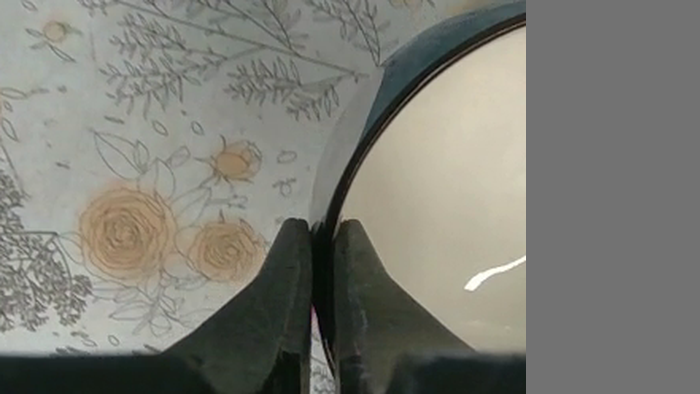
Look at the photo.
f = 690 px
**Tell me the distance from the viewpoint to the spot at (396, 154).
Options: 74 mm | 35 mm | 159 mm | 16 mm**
159 mm

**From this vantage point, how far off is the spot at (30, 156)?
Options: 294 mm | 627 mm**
294 mm

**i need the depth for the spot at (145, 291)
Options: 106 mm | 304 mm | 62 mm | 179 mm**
304 mm

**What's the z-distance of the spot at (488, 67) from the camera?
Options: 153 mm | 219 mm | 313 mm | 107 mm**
153 mm

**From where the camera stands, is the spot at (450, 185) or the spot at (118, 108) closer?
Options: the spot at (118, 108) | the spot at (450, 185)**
the spot at (450, 185)

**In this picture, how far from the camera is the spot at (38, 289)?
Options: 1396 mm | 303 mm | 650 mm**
303 mm

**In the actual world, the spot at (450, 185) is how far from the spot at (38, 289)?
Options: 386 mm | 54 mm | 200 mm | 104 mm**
200 mm

